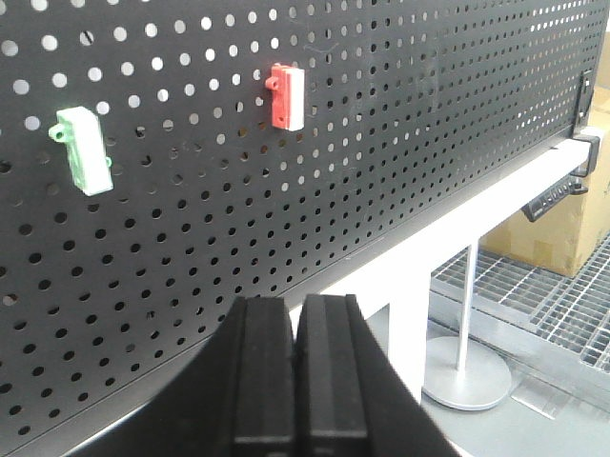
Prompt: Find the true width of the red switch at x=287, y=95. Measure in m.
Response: Best guess: 0.020 m.

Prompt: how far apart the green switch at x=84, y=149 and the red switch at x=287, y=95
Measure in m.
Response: Straight line: 0.123 m.

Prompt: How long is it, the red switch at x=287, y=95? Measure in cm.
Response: Around 3.8 cm, longest side.

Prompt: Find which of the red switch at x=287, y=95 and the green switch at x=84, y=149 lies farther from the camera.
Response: That's the red switch.

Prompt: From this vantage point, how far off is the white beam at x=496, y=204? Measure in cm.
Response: About 53.4 cm.

